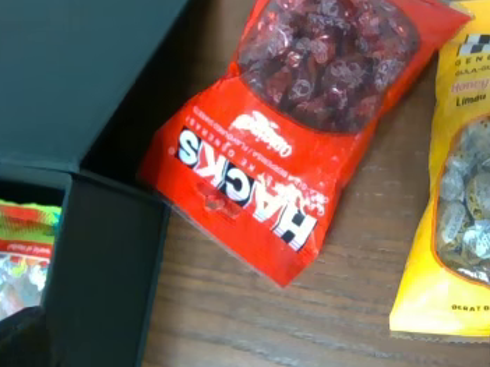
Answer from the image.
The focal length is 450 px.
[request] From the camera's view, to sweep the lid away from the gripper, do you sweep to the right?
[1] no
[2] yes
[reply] 1
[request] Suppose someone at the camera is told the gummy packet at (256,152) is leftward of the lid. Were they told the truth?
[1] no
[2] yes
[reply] 1
